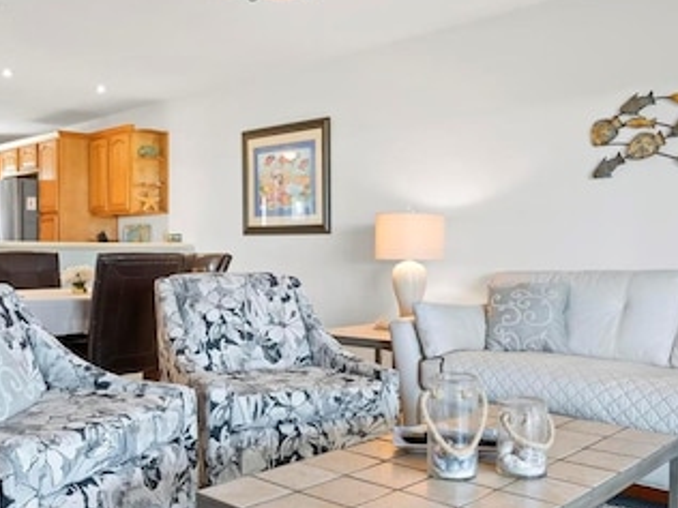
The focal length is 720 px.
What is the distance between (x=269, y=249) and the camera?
569cm

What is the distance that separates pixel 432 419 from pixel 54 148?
20.2 feet

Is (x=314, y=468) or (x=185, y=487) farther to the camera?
(x=185, y=487)

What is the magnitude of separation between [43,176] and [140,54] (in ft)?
8.85

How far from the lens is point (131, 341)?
3683 mm

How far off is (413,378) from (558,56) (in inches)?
77.3

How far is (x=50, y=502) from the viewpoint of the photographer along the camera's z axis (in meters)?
1.82

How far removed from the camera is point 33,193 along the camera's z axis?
23.4 ft

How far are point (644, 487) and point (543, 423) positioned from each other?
129 cm

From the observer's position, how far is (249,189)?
5.78 metres

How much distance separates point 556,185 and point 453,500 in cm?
280

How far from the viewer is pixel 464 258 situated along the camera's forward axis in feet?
14.4

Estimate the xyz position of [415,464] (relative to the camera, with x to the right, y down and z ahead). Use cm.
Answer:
(19, 52, 179)

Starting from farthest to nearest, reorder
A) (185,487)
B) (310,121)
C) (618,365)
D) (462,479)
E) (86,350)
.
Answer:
(310,121)
(86,350)
(618,365)
(185,487)
(462,479)

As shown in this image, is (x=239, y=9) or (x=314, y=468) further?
(x=239, y=9)

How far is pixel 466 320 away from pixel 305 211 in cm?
208

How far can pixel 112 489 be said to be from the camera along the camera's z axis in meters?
2.02

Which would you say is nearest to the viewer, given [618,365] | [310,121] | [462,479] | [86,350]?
[462,479]

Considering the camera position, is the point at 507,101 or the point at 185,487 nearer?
the point at 185,487

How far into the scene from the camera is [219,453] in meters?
2.59

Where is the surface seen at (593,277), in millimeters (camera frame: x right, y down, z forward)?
(1251, 117, 3592)

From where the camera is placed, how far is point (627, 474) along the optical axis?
1.77m

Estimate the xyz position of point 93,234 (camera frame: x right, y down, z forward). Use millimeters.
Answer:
(-2446, -191, 7137)
